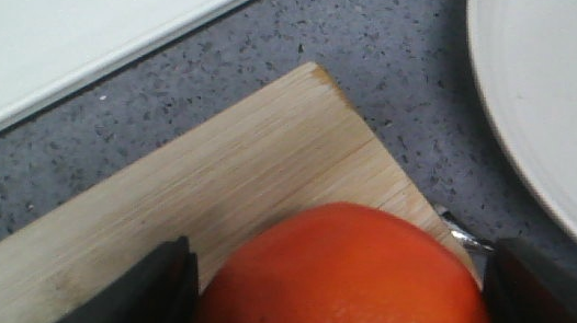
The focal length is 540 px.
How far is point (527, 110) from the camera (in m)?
0.182
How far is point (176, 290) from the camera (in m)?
0.102
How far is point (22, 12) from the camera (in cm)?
16.7
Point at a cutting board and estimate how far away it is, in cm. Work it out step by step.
Location: (291, 149)
Endpoints: (11, 235), (396, 163)
Apparent size = sqrt((396 - 11)**2 + (235 - 163)**2) = 392 px
Actual size ~ 10.2 cm
Depth = focal length * actual size / apparent size = 540 * 10.2 / 392 = 14.1 cm
